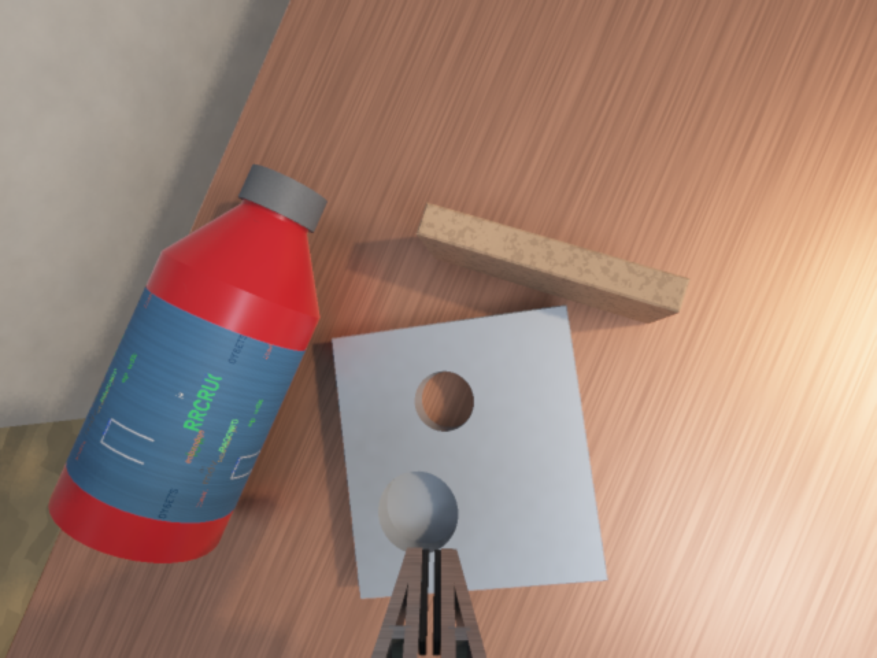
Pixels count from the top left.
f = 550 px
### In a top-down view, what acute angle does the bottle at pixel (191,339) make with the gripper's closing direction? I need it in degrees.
67

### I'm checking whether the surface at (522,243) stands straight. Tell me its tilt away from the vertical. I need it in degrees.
90

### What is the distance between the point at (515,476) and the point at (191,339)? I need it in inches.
4.8

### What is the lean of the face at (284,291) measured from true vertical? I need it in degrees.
28

